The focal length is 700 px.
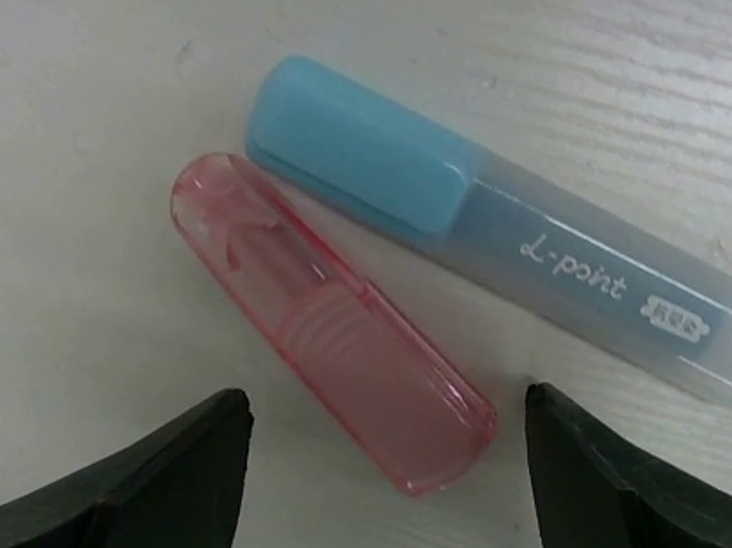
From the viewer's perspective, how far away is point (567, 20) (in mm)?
137

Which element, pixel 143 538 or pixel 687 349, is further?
pixel 687 349

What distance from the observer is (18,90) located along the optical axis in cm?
16.0

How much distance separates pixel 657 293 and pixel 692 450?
0.132ft

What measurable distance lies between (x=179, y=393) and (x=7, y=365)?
1.71 inches

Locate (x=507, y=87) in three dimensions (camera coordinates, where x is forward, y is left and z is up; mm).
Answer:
(141, -28, 38)

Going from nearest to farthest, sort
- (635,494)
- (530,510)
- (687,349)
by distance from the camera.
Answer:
1. (635,494)
2. (687,349)
3. (530,510)

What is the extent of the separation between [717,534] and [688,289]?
0.230 feet

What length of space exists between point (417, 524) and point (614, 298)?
0.228 ft

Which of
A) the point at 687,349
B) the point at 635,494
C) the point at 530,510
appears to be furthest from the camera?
the point at 530,510

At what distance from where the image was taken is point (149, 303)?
6.38 inches

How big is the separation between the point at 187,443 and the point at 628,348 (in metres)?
0.087

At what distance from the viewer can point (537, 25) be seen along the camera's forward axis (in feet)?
0.453

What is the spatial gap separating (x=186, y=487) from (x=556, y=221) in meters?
0.080

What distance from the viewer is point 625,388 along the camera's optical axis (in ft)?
0.474

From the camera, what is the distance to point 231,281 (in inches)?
5.85

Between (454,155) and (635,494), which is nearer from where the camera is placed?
(635,494)

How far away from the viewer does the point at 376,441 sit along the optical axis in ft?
0.479

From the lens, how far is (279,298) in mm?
147

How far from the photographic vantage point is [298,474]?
0.161 meters

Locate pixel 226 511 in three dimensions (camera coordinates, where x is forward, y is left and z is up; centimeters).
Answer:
(13.0, 2.6, -4.4)

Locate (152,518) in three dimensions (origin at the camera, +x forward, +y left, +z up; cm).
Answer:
(9.5, 2.9, -3.3)

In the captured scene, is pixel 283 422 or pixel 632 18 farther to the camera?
pixel 283 422
